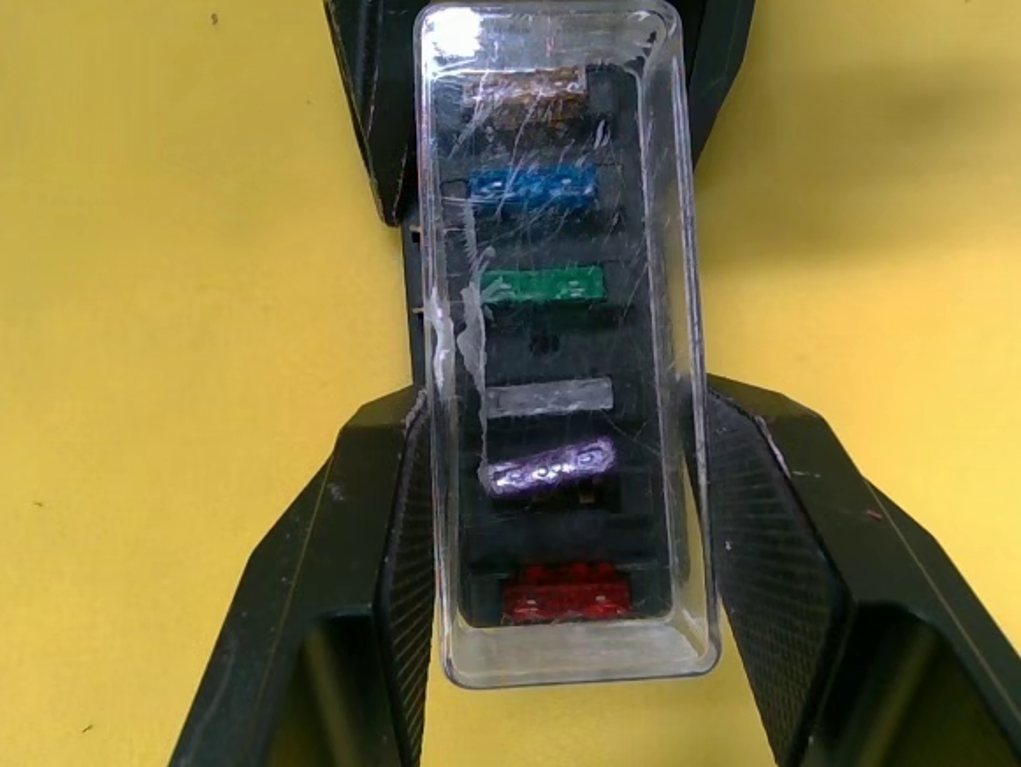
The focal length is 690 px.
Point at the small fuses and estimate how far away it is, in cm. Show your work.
Position in the image: (545, 291)
Endpoints: (483, 287), (603, 282)
Size in pixels = √((603 - 483)² + (287 - 282)²) = 120 px
Physical size ≈ 1.7 cm
Distance from the camera = focal length × physical size / size in pixels = 690 × 1.7 / 120 = 9.8 cm
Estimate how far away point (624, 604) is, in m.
0.096
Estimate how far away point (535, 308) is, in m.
0.098
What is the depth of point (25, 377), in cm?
12.4
